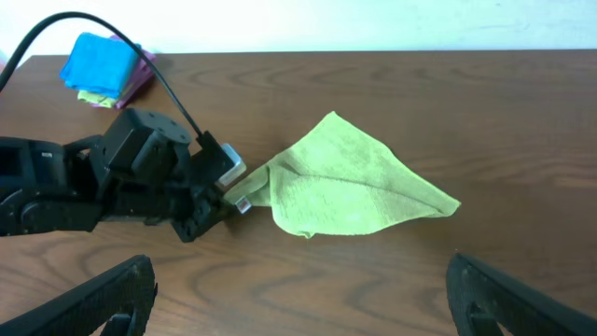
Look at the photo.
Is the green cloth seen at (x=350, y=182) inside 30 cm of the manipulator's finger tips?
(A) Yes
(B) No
(B) No
